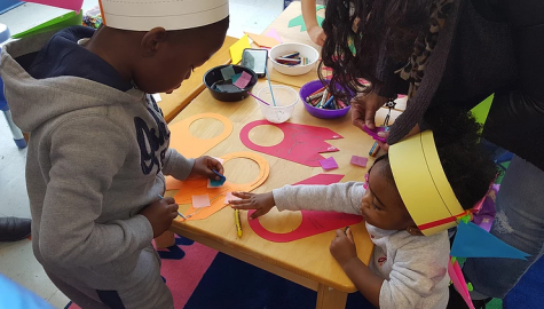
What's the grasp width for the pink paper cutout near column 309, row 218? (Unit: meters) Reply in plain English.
Approximately 0.12 meters.
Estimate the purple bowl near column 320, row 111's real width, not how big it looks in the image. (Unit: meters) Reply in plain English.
That'd be about 0.13 meters.
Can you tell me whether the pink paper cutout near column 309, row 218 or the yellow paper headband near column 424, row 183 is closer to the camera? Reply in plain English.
Looks like the yellow paper headband.
